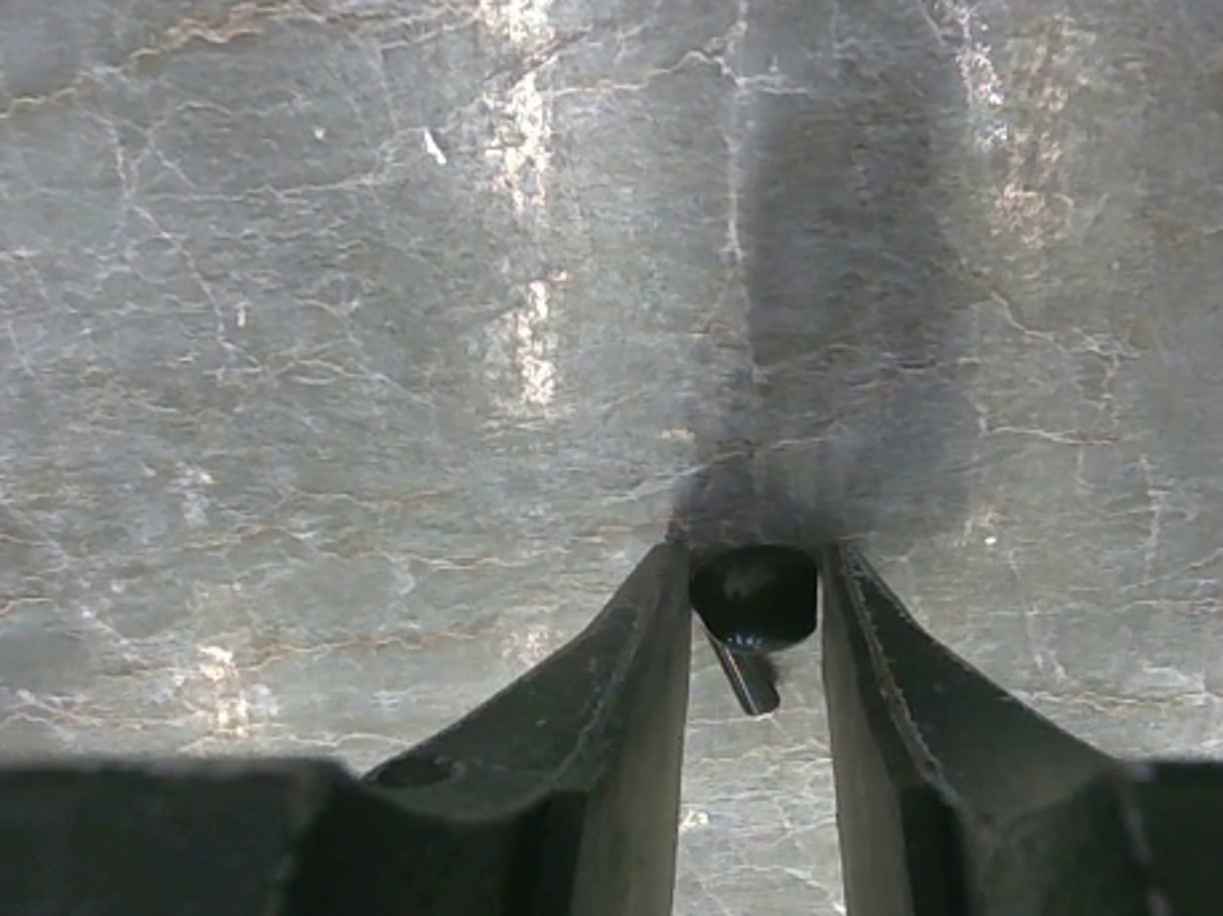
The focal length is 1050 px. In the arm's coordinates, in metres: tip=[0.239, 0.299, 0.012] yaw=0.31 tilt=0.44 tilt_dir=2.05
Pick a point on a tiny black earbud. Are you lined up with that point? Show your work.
Tiny black earbud: at (762, 610)
Going straight down, the gripper lands at: (755, 567)
Error right in the image ~ 0.001 m
Error up in the image ~ -0.003 m
Image right, in the arm's axes = (cos(yaw), sin(yaw)) = (cos(0.31), sin(0.31)) = (0.952, 0.305)
Image up, in the arm's axes = (-sin(yaw), cos(yaw)) = (-0.305, 0.952)
Move = error right * image right + error up * image up = 0.001 * (0.952, 0.305) + (-0.003) * (-0.305, 0.952) = (0.002, -0.003) m
Target = tip + move = (0.239, 0.299) + (0.002, -0.003) = (0.241, 0.296) m
Distance to move = sqrt(0.002**2 + (-0.003)**2) = 0.004 m
Lined up (within 0.02 m)? 0.004 < 0.02, so yes
